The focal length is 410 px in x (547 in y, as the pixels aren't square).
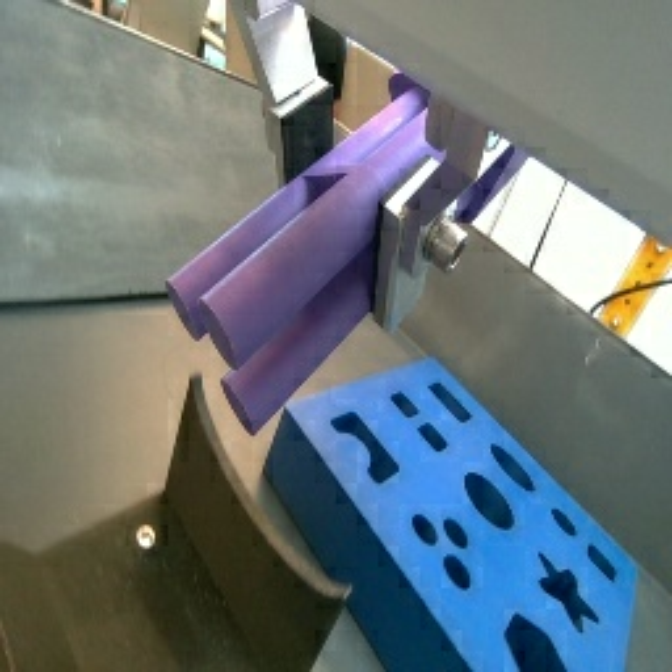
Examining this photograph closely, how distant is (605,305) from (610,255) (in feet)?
2.095

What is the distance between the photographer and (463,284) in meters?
0.572

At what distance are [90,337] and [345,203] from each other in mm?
292

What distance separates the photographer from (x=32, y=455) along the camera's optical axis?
0.785 ft

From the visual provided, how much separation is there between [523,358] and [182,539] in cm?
45.2

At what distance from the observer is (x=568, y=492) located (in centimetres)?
49.3

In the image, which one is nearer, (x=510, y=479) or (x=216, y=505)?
(x=216, y=505)

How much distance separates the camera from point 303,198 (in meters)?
0.121

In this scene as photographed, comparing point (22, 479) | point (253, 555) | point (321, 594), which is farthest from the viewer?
point (22, 479)

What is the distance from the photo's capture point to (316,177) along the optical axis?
0.123 m

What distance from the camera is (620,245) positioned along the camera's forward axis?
104.4 centimetres

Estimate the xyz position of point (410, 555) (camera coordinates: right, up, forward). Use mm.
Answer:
(49, -99, 244)

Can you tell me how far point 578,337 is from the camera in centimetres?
49.9

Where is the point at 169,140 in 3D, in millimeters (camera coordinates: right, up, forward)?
(-168, 154, 429)

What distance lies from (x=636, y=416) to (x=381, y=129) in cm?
48.4

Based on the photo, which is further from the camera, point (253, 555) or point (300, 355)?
point (253, 555)

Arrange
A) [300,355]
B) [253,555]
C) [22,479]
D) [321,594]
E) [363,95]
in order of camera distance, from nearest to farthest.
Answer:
[300,355]
[321,594]
[253,555]
[22,479]
[363,95]

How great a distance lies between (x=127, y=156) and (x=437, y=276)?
1.344 ft

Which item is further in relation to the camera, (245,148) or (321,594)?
(245,148)

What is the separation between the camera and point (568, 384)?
502 millimetres

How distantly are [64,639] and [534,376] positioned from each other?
20.28 inches

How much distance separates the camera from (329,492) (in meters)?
0.267

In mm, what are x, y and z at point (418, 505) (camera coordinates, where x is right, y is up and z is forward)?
(61, -87, 278)
